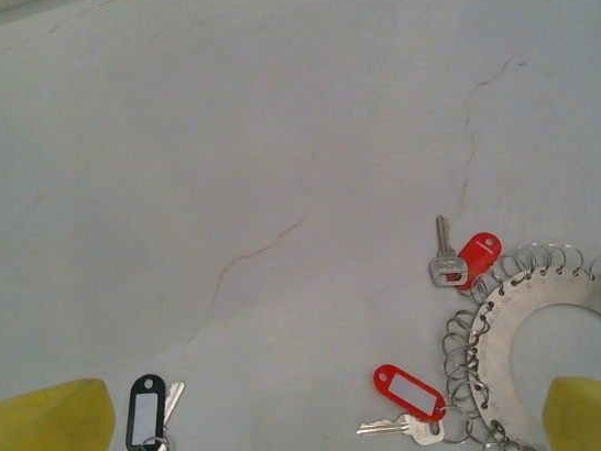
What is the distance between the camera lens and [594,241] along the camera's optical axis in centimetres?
30.1

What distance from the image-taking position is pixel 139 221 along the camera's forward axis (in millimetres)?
323

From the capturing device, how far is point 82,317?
298mm

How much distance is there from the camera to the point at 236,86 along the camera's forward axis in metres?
0.365

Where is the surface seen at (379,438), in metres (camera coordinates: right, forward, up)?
(0.049, 0.261, -0.132)

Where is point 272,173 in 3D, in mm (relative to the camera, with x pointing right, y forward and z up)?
(-21, 333, 40)

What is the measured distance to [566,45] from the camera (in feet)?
1.203

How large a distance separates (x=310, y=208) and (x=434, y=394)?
0.499ft

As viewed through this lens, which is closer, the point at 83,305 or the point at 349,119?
the point at 83,305

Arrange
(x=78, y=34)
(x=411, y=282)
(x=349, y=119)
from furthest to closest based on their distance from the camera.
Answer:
(x=78, y=34) → (x=349, y=119) → (x=411, y=282)

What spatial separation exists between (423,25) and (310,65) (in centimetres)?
10.8

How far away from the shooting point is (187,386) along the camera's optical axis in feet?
0.913

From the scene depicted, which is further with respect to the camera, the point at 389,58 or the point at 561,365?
the point at 389,58

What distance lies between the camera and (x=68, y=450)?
81 mm

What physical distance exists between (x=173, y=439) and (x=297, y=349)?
0.094 m

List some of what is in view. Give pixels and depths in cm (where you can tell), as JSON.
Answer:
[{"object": "keyring", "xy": [496, 339]}, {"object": "silver key", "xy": [443, 260], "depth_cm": 30.1}, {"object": "black-tagged key", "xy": [146, 416], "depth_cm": 27.0}, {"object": "red-tagged key", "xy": [408, 392], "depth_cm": 26.8}]

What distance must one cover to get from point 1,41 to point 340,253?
352 millimetres

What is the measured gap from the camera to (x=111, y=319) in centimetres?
29.7
